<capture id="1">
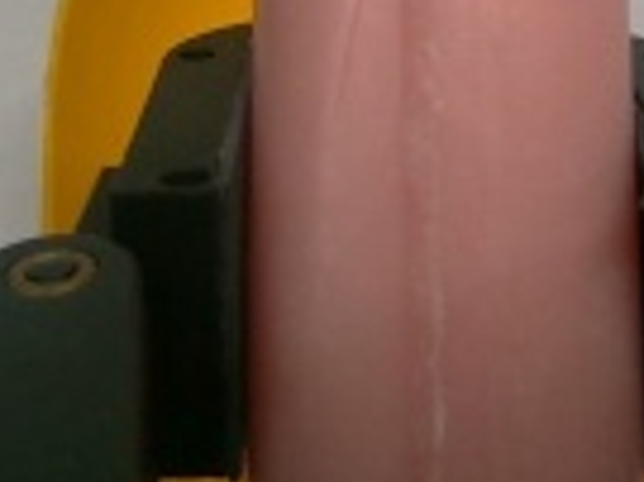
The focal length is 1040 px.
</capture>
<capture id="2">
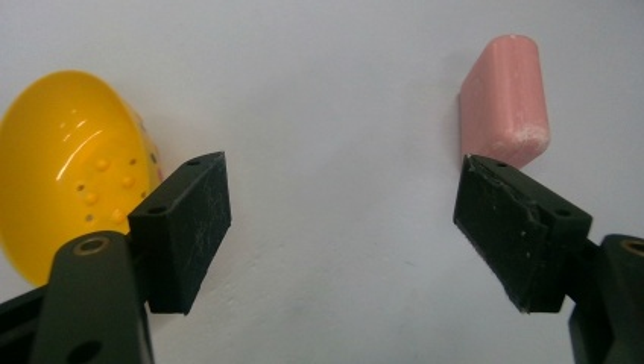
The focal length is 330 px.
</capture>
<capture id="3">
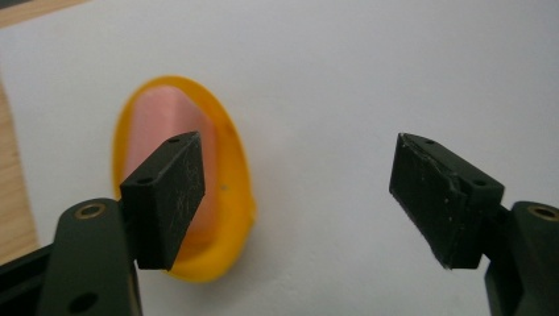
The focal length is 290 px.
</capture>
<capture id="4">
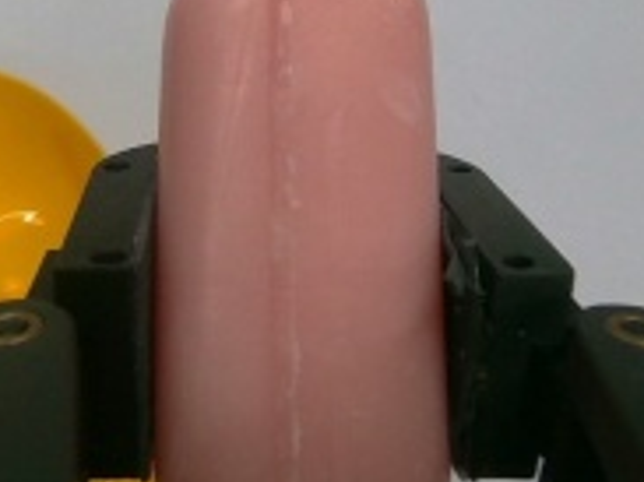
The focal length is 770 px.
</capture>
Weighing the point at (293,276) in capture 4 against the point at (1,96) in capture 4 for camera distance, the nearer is the point at (293,276) in capture 4.
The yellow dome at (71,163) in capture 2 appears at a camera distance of 19.0 cm.
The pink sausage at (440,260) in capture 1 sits 6.8 cm from the camera.
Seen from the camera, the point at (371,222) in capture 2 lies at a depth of 20.4 cm.
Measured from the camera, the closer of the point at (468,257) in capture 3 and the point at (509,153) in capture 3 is the point at (468,257) in capture 3.
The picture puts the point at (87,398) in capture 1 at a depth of 6.3 cm.
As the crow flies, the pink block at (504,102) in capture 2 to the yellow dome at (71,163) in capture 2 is 24.6 cm.
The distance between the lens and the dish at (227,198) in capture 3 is 18.0 cm.
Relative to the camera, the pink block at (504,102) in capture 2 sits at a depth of 17.7 cm.
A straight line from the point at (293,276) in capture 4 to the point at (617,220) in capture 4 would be 19.5 cm long.
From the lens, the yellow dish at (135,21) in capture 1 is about 13.2 cm away.
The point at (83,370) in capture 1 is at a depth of 6.6 cm.
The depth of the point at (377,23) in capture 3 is 29.3 cm.
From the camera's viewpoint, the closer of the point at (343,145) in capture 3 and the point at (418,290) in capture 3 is the point at (418,290) in capture 3.
